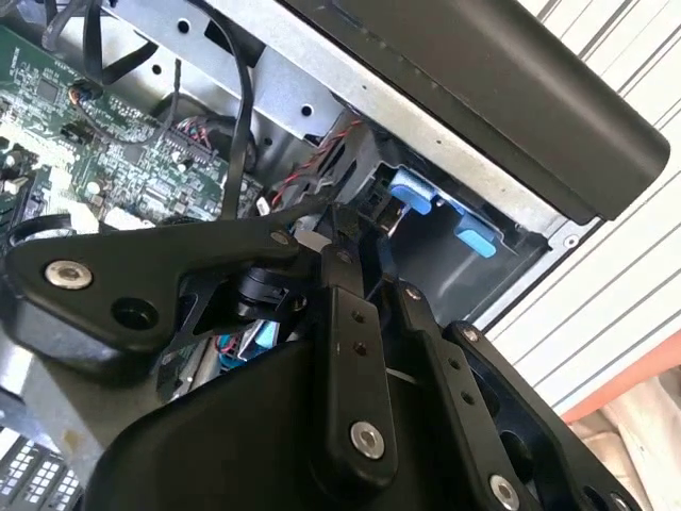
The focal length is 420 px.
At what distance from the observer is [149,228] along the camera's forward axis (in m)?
0.086

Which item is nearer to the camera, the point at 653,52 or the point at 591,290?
the point at 653,52

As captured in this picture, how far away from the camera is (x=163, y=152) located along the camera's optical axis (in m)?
0.279

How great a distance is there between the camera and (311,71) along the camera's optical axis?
118 millimetres

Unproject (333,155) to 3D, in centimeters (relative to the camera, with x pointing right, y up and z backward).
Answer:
(-0.3, 4.8, -20.5)

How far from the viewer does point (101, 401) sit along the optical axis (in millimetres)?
63

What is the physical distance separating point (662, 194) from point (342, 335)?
348mm

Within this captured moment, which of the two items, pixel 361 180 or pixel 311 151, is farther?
pixel 311 151

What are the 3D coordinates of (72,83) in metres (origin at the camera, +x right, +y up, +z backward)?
(-0.166, 0.106, -0.258)

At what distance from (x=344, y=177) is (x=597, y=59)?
215 mm

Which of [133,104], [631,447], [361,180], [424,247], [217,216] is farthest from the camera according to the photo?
[631,447]

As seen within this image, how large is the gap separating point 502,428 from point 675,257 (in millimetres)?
347

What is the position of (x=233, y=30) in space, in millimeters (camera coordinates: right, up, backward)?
(-44, 92, -172)

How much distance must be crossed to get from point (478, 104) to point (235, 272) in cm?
8.4

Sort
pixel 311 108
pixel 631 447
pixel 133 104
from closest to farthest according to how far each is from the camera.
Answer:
1. pixel 311 108
2. pixel 133 104
3. pixel 631 447

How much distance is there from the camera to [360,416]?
0.222 feet

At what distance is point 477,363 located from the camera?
4.29 inches

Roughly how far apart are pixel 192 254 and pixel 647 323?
0.439 metres

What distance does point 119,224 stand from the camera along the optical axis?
294 millimetres

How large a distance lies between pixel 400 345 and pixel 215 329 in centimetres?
4.6

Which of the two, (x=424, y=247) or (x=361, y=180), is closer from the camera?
(x=361, y=180)

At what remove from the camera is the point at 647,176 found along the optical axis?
134 mm

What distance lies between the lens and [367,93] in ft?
0.399
